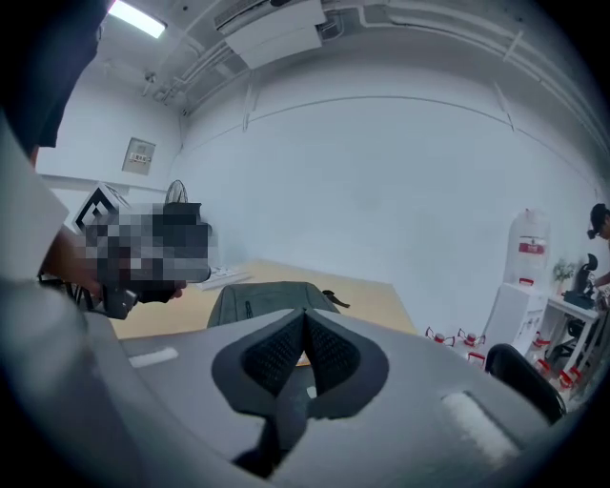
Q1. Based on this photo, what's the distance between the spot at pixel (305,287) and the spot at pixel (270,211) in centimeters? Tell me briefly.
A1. It comes to 78.8cm.

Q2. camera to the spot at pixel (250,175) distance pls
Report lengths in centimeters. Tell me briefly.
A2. Somewhere near 114.6cm.

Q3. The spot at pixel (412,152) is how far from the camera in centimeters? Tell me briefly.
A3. It's roughly 68.9cm from the lens.

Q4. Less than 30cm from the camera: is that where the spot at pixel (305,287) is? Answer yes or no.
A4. No

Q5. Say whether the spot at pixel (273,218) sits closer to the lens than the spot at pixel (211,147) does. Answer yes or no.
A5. Yes

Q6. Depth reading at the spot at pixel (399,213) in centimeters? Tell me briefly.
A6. About 75.4cm.

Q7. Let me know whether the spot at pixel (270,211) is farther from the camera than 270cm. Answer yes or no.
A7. No

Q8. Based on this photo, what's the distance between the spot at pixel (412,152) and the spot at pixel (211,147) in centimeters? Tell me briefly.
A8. Best guess: 199.6cm.

